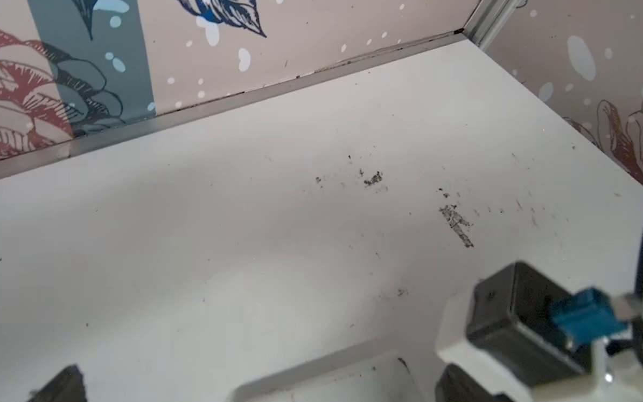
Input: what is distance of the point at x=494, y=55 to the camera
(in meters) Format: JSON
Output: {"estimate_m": 0.684}
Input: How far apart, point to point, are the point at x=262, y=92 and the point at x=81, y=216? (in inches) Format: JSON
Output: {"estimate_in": 9.8}
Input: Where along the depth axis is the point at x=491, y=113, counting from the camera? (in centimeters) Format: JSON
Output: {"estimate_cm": 52.8}
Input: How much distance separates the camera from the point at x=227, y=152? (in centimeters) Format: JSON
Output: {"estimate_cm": 36.2}
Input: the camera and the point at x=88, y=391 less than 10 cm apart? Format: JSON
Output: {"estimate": false}
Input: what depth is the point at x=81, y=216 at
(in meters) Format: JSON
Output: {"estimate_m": 0.280}
